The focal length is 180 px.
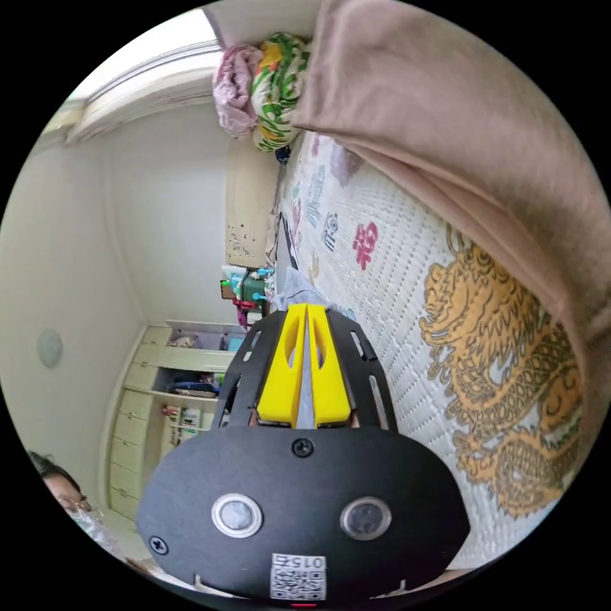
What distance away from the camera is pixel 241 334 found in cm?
341.9

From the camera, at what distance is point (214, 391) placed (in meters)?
2.704
